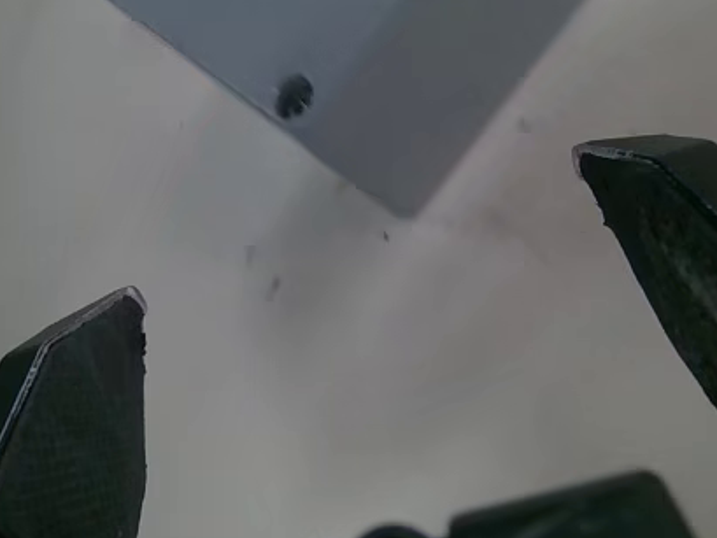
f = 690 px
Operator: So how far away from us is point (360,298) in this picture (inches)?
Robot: 5.8 inches
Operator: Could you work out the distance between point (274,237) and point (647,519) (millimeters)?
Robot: 117 millimeters
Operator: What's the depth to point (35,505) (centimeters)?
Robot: 6.9 centimeters
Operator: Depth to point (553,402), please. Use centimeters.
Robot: 12.9 centimeters
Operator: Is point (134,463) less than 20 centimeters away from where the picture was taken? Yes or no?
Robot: yes
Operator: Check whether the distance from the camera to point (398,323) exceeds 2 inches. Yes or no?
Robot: yes
